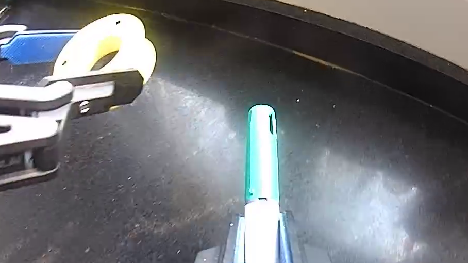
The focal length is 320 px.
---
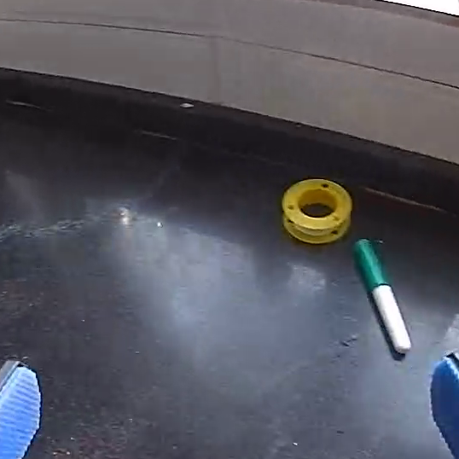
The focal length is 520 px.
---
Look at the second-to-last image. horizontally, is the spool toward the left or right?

left

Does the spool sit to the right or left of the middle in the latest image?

right

